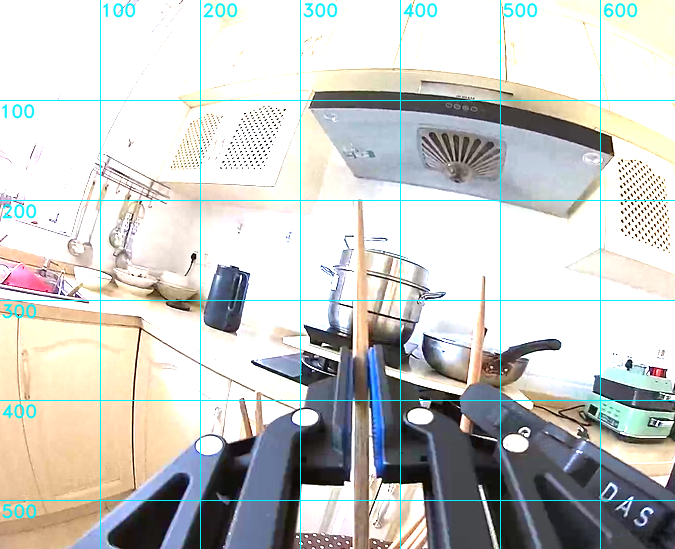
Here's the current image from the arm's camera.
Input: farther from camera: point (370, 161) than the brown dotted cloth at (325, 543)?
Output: yes
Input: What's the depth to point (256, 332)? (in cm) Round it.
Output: 121 centimeters
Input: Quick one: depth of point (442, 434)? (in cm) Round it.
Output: 7 centimeters
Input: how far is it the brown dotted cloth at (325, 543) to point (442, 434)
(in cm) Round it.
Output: 36 centimeters
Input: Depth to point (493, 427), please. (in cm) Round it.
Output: 11 centimeters
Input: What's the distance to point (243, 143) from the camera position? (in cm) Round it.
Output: 116 centimeters
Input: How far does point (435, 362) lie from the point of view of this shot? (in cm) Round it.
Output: 75 centimeters
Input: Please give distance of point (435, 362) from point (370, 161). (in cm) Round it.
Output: 78 centimeters
